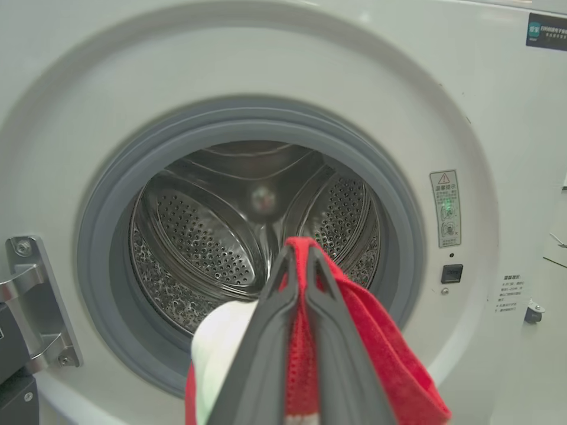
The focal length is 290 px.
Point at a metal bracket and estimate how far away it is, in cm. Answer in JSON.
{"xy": [28, 294], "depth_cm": 24.1}
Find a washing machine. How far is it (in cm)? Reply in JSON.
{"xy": [167, 131], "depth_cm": 22.1}
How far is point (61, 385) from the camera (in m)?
0.280
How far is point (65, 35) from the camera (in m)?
0.180
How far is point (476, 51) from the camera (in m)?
0.215
